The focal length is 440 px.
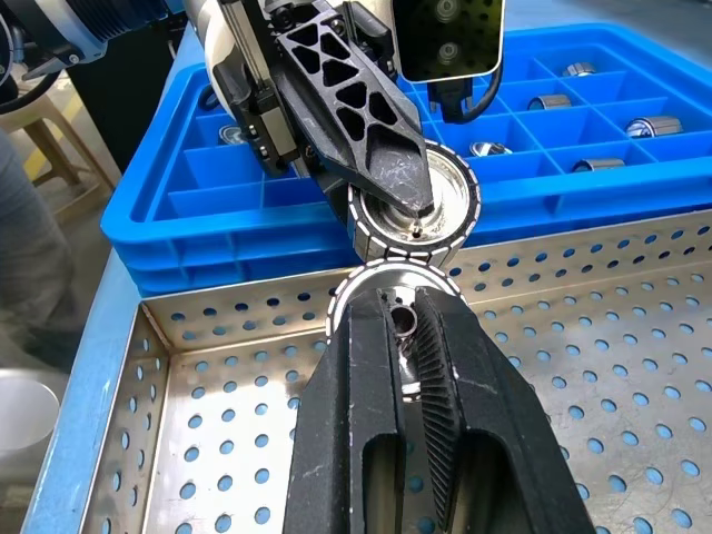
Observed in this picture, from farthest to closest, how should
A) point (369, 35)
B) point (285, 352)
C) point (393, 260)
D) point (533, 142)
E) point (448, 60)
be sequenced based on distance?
point (533, 142) > point (285, 352) > point (448, 60) > point (369, 35) > point (393, 260)

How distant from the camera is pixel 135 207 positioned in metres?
0.215

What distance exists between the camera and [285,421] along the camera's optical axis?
18.4 cm

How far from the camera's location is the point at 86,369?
0.690ft

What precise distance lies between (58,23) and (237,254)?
0.454 feet

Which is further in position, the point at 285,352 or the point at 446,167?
the point at 285,352

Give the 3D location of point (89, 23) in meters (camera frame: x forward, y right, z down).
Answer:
(0.210, -0.125, -0.116)

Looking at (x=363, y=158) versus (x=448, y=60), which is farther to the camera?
(x=448, y=60)

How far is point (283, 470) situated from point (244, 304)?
74 millimetres

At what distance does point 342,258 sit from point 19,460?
27.7cm

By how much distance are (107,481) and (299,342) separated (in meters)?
0.094

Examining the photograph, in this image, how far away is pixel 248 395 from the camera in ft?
0.634

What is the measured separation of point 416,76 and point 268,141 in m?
0.069

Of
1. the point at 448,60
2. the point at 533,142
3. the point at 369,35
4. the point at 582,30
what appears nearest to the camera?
the point at 369,35

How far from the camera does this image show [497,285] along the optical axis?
8.73 inches

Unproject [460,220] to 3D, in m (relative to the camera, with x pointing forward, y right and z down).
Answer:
(0.111, 0.028, -0.011)

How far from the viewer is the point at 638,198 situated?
21.4 cm

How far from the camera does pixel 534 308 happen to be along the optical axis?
22.2 centimetres

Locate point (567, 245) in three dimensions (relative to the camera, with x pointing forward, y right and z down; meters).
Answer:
(0.211, 0.106, -0.009)

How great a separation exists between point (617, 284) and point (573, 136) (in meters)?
0.127

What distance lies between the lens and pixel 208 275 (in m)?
0.213

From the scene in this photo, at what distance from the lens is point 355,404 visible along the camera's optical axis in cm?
6.2
